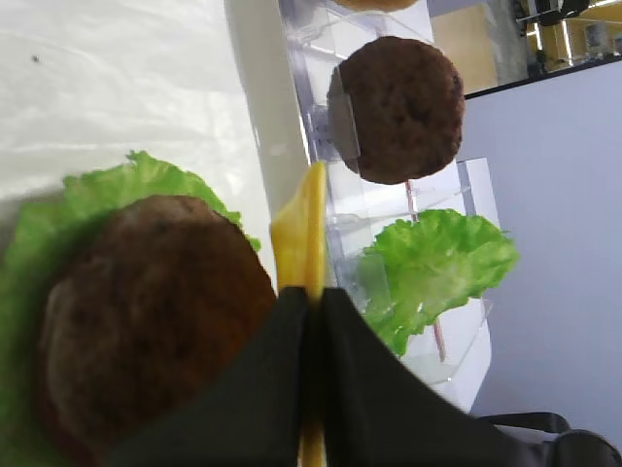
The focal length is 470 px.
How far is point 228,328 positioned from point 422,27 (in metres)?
0.533

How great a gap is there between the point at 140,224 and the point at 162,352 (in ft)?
0.118

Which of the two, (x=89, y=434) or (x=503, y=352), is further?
(x=503, y=352)

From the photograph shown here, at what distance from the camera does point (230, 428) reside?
0.060m

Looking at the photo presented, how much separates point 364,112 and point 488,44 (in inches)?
227.72

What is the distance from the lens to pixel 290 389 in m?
0.073

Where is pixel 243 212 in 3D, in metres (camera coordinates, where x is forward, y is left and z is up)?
(0.233, 0.034, -0.001)

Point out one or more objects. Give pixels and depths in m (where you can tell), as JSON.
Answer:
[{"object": "dark meat patty", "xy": [146, 311], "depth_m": 0.128}, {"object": "cheese", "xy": [303, 234]}]

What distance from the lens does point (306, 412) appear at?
10.5 cm

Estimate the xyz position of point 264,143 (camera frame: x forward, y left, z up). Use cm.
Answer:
(25.1, 2.5, 3.6)

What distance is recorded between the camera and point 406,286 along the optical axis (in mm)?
315

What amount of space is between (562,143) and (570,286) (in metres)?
0.577

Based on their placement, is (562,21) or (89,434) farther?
(562,21)

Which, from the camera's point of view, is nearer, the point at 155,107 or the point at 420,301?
the point at 155,107

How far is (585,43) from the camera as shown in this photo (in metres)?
5.330

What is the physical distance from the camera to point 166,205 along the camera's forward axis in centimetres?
14.4

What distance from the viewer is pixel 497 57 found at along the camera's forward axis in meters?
5.623

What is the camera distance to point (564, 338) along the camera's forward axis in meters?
1.924
